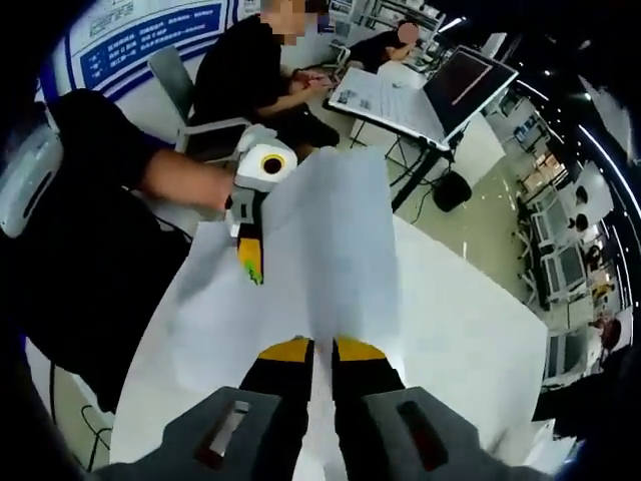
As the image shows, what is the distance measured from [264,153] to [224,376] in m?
0.292

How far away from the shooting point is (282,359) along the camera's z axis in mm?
91

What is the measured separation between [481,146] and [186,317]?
1.906 m

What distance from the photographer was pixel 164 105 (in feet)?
2.678

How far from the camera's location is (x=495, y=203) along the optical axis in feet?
7.146

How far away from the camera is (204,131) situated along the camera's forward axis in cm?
65.5

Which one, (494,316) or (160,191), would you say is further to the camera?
(494,316)

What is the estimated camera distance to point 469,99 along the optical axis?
0.867ft

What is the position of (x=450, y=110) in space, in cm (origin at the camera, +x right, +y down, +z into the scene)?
(27.8, -28.7, 32.4)

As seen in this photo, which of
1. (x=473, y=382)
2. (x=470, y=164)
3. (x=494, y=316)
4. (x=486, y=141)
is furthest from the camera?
(x=470, y=164)

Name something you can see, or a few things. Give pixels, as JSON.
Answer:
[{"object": "monitor", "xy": [466, 84]}, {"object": "papers", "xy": [341, 230]}]

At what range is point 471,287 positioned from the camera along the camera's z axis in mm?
389

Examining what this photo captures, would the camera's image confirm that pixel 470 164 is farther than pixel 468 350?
Yes

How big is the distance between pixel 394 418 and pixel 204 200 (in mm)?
369

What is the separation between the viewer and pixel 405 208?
1.590m

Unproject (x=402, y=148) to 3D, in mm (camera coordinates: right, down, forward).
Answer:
(747, -876, 1706)

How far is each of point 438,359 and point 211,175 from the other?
513 millimetres

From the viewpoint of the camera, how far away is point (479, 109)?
0.241 metres
